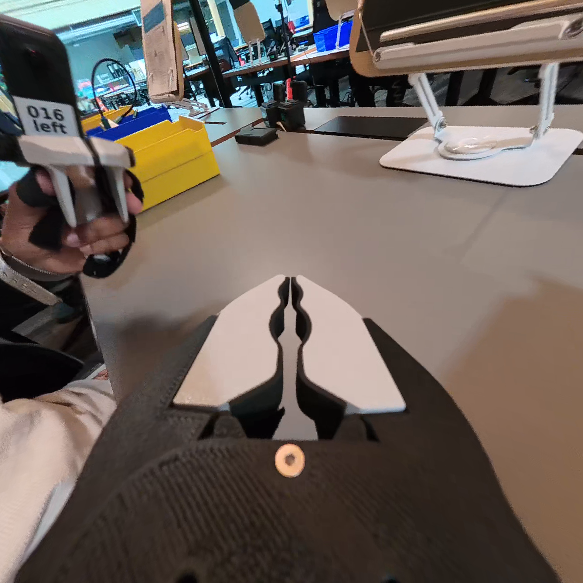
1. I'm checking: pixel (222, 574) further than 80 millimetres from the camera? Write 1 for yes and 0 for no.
0
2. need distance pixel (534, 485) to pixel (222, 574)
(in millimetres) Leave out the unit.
182
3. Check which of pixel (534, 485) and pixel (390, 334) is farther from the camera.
pixel (390, 334)
